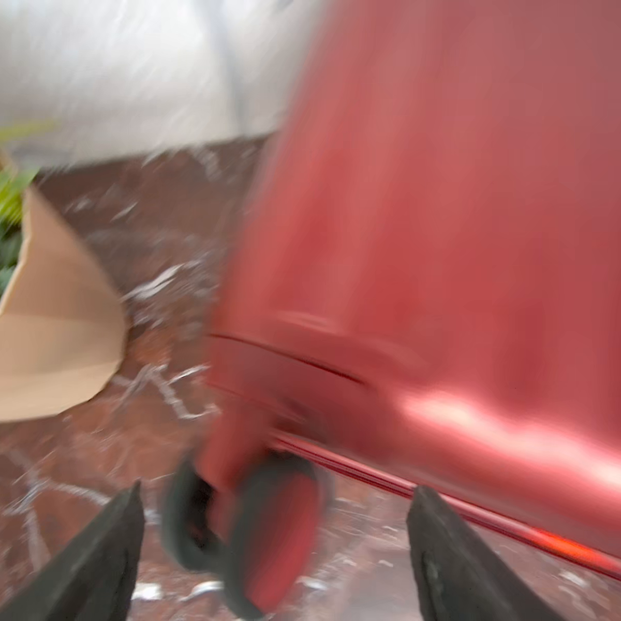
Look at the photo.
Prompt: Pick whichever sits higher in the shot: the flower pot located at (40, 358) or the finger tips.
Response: the flower pot located at (40, 358)

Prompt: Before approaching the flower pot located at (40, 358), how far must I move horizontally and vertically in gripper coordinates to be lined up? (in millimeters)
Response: 169 to the left and 56 down

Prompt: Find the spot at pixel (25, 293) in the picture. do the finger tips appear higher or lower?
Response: lower

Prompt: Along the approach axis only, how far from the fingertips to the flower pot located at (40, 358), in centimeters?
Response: 14.7

